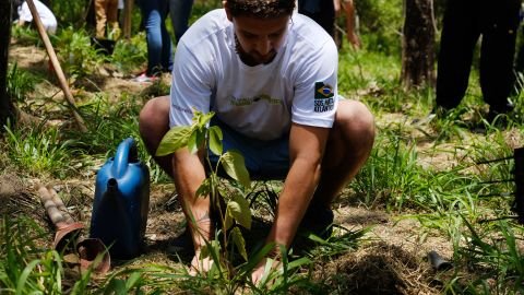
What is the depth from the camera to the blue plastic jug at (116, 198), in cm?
256.8
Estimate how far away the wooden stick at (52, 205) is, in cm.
296.9
